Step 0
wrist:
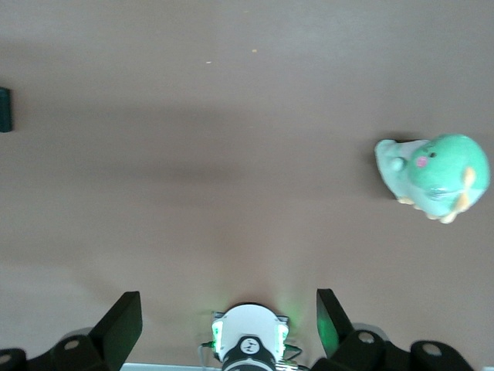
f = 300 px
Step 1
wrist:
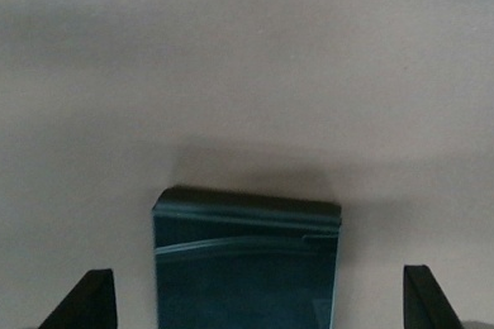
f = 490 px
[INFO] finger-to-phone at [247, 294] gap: 31 millimeters
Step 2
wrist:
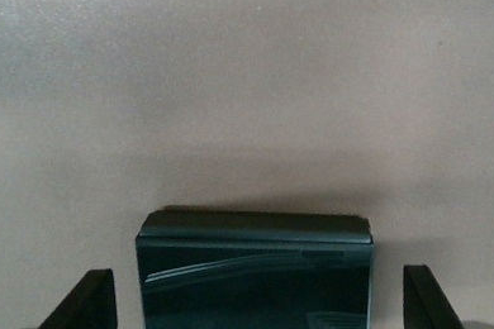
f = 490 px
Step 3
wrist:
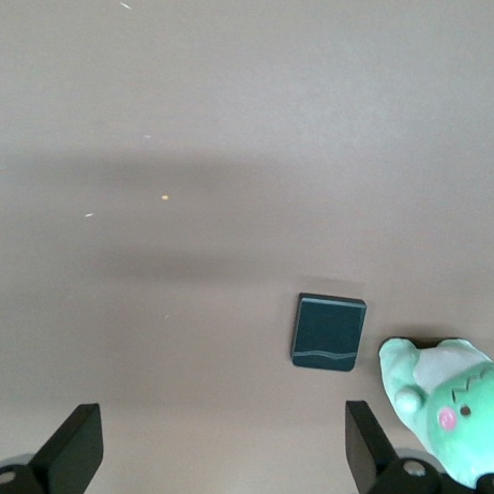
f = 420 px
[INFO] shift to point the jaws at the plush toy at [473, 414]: right 184 millimeters / down 78 millimeters
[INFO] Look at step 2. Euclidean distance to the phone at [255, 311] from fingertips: 16 millimeters
